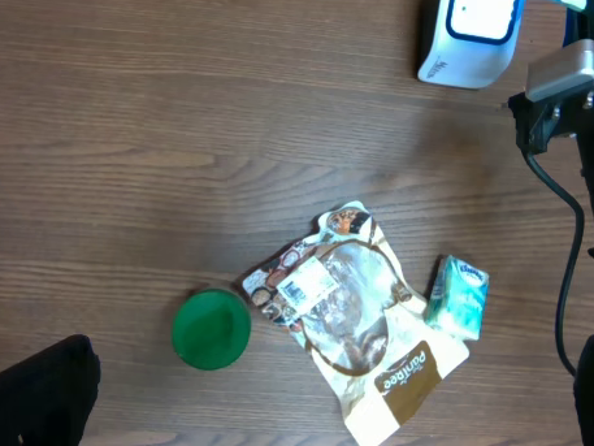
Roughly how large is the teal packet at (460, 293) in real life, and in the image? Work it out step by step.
Real span ≈ 7.3 cm
Endpoints: (450, 332), (468, 265)
Span in the image = √((468 − 450)² + (332 − 265)²) = 69 px
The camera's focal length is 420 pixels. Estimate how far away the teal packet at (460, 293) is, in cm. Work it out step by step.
Distance from the camera = focal length × real span / span in the image = 420 × 7.3 / 69 = 44.4 cm
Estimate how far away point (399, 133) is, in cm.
48.0
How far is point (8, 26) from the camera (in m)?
0.435
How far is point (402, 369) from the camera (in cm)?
42.8
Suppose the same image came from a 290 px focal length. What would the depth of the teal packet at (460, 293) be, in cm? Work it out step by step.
Distance from the camera = focal length × real span / span in the image = 290 × 7.3 / 69 = 30.7 cm
